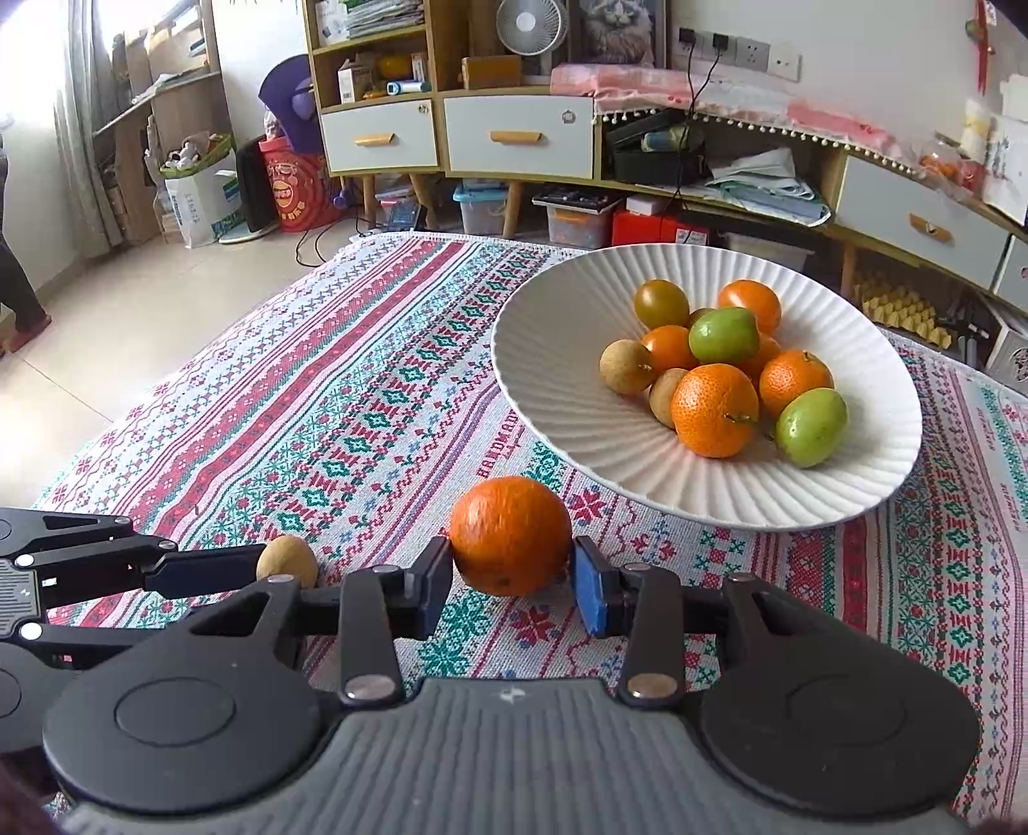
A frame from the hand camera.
Q: open gripper how much for the large orange near (508, 526)?
A) 1.5 centimeters B) 3.5 centimeters C) 5.3 centimeters D) 2.3 centimeters
A: B) 3.5 centimeters
Q: nearer the camera? the small green fruit near (811, 424) or the large orange near (508, 526)
A) the large orange B) the small green fruit
A: A) the large orange
